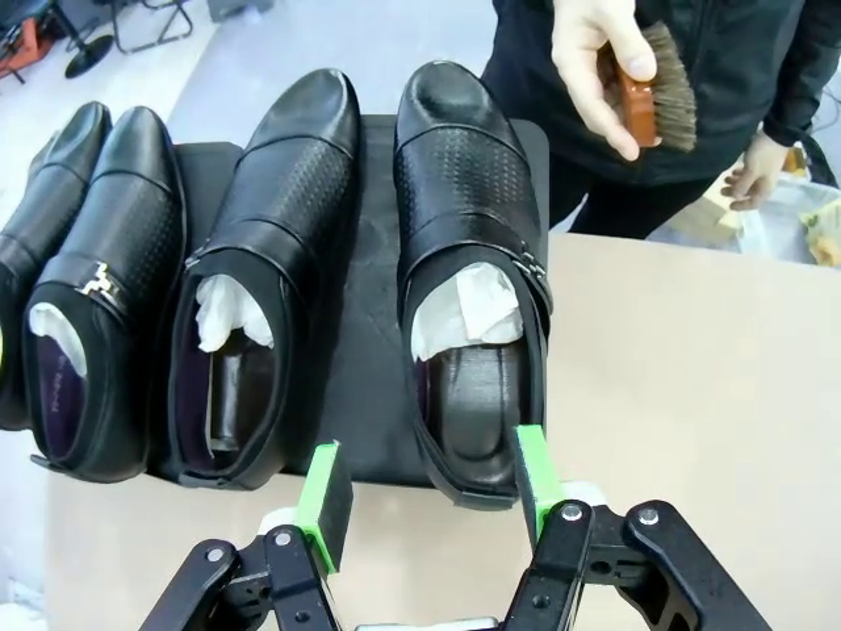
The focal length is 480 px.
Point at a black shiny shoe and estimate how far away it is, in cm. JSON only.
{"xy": [95, 325], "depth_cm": 23.2}
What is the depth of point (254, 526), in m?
0.35
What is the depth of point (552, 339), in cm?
38.4
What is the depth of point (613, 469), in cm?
34.7
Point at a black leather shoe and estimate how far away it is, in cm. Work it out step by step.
Pixel: (463, 178)
Endpoints: (399, 287), (547, 283)
Span in the image = sqrt((547 - 399)^2 + (287 - 283)^2) = 148 px
Physical span: about 7.2 cm
Depth = focal length * physical span / span in the image = 480 * 7.2 / 148 = 23.4 cm
